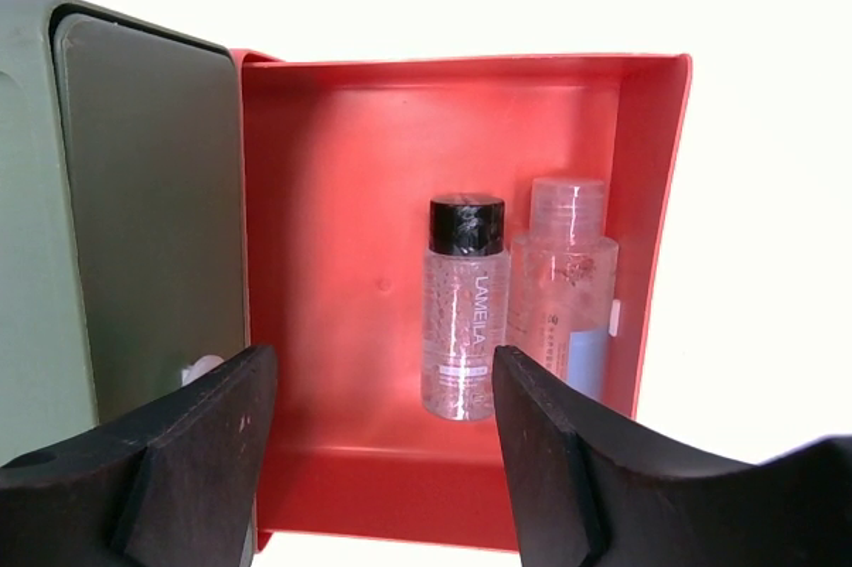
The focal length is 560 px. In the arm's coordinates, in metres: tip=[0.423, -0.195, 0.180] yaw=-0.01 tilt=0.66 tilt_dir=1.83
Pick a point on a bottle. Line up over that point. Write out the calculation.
Bottle: at (466, 259)
Going straight down, the gripper lands at: (429, 288)
Error right in the image ≈ 0.015 m
Error up in the image ≈ 0.013 m
Image right, in the arm's axes = (cos(yaw), sin(yaw)) = (cos(-0.01), sin(-0.01)) = (1.000, -0.010)
Image up, in the arm's axes = (-sin(yaw), cos(yaw)) = (0.010, 1.000)
Move = error right · image right + error up · image up = 0.015 · (1.000, -0.010) + 0.013 · (0.010, 1.000) = (0.015, 0.013) m
Target = tip + move = (0.423, -0.195) + (0.015, 0.013) = (0.438, -0.182) m
Distance to move = √(0.015² + 0.013²) = 0.01985 m
Lined up already (within 0.02 m)? 0.01985 < 0.02, so yes
